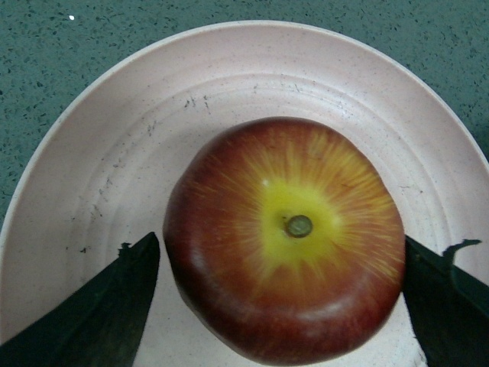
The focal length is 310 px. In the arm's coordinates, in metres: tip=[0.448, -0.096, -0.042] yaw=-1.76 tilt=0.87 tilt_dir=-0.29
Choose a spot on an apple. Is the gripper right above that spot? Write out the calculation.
Apple: at (284, 231)
Where the gripper would land: (274, 243)
Offset right in the picture ≈ -0.003 m
Offset up in the picture ≈ -0.001 m
Picture right, in the arm's axes = (cos(yaw), sin(yaw)) = (cos(-1.76), sin(-1.76)) = (-0.188, -0.982)
Picture up, in the arm's axes = (-sin(yaw), cos(yaw)) = (0.982, -0.188)
Move = offset right × picture right + offset up × picture up = -0.003 × (-0.188, -0.982) + (-0.001) × (0.982, -0.188) = (0.000, 0.003) m
New position = tip + move = (0.448, -0.096) + (0.000, 0.003) = (0.448, -0.093) m
Distance to move = √(0.000² + 0.003²) = 0.003 m
Lined up (within 0.02 m)? 0.003 < 0.02, so yes
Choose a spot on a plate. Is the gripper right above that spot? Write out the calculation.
Plate: at (99, 179)
Where the gripper would land: (274, 243)
Offset right in the picture ≈ -0.071 m
Offset up in the picture ≈ 0.031 m
Picture right, in the arm's axes = (cos(yaw), sin(yaw)) = (cos(-1.76), sin(-1.76)) = (-0.188, -0.982)
Picture up, in the arm's axes = (-sin(yaw), cos(yaw)) = (0.982, -0.188)
Move = offset right × picture right + offset up × picture up = -0.071 × (-0.188, -0.982) + 0.031 × (0.982, -0.188) = (0.044, 0.064) m
New position = tip + move = (0.448, -0.096) + (0.044, 0.064) = (0.492, -0.032) m
Distance to move = √(0.044² + 0.064²) = 0.078 m
Lined up (within 0.02 m)? 0.078 ≥ 0.02, so no
